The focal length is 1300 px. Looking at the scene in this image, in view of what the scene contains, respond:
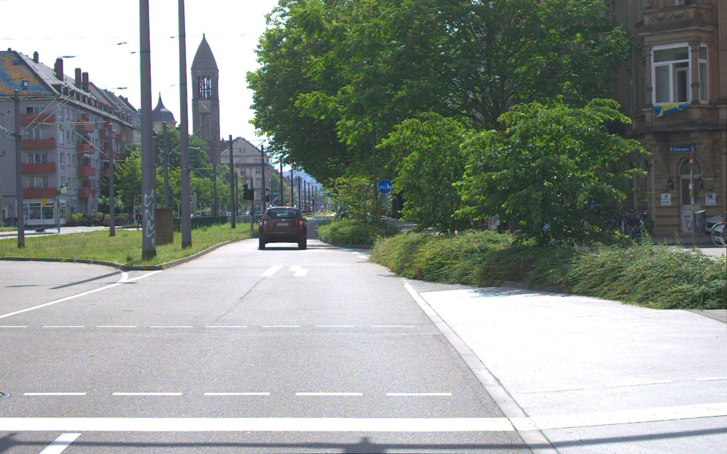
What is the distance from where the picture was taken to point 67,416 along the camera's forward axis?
30.0ft

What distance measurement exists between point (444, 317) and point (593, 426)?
348 inches

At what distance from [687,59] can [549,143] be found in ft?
89.9

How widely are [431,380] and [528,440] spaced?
2778mm

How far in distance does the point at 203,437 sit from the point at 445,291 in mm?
14876

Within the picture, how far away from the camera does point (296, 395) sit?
10171mm

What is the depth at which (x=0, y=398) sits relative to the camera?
1002 centimetres

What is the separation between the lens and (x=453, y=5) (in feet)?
168

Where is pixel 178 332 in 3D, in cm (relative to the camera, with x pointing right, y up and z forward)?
(-216, -130, 1541)

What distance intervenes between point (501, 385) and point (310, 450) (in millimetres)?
3164

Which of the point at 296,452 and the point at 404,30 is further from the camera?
the point at 404,30

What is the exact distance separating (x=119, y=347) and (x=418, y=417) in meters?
5.25

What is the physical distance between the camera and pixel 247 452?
7929mm

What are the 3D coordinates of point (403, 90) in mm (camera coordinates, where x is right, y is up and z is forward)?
(1716, 5226, 51941)

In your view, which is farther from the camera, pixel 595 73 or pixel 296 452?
pixel 595 73

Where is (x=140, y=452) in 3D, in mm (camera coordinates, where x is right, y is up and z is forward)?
(-1330, -1381, 7824)

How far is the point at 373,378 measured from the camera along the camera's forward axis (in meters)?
11.0

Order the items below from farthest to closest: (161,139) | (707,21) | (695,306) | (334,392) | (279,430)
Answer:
(707,21)
(161,139)
(695,306)
(334,392)
(279,430)

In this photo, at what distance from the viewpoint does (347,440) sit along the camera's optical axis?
8.27 m

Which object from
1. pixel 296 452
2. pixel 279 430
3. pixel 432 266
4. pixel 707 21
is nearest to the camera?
pixel 296 452

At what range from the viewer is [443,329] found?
15.8 metres

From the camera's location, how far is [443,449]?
7995mm

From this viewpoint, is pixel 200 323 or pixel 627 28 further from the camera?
pixel 627 28
